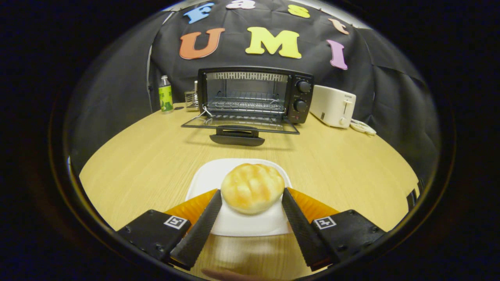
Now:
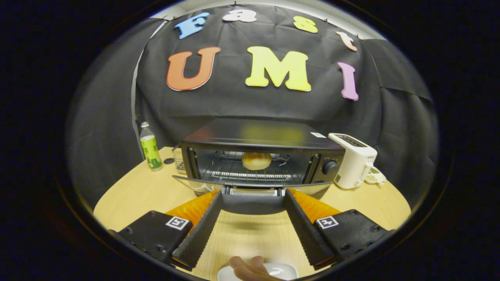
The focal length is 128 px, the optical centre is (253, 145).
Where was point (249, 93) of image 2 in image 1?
[248, 59]
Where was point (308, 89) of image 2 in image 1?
[299, 56]
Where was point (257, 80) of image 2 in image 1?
[255, 50]
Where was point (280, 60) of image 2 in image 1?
[275, 36]
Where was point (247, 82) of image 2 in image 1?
[246, 51]
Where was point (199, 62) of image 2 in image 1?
[208, 39]
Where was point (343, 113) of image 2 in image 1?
[334, 79]
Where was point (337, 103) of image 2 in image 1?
[326, 69]
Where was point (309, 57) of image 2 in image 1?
[301, 35]
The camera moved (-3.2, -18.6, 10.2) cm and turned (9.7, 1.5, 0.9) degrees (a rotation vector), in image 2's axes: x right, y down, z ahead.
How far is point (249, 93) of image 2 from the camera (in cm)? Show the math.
Match in image 1: (248, 59)
Lens distortion: too large to triangulate
Depth ≈ 56.2 cm
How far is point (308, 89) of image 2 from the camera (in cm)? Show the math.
Match in image 1: (299, 56)
Lens distortion: too large to triangulate
Depth ≈ 56.5 cm
